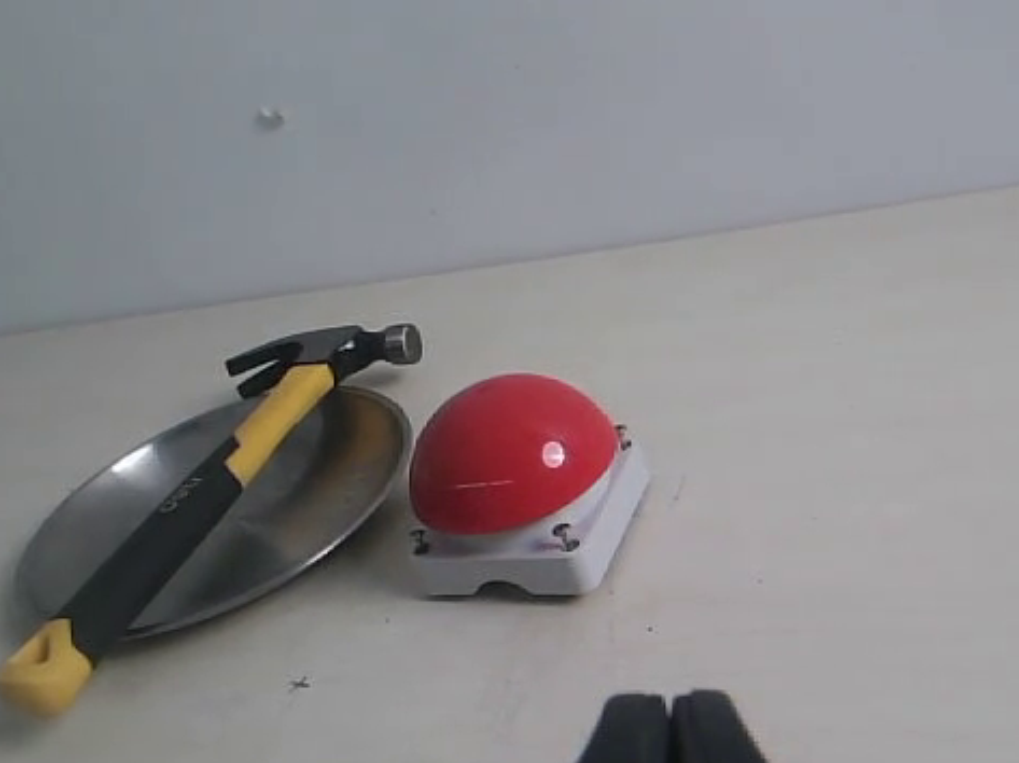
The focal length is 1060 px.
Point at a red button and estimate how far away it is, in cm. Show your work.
Location: (515, 447)
Edge pixels: (412, 499), (597, 407)
Apparent span = √((597 - 412)² + (499 - 407)²) = 207 px
Physical span ≈ 8.8 cm
Depth = focal length × physical span / apparent span = 1060 × 8.8 / 207 = 45.1 cm
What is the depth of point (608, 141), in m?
0.693
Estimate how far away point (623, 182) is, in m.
0.709
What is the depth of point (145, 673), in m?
0.477
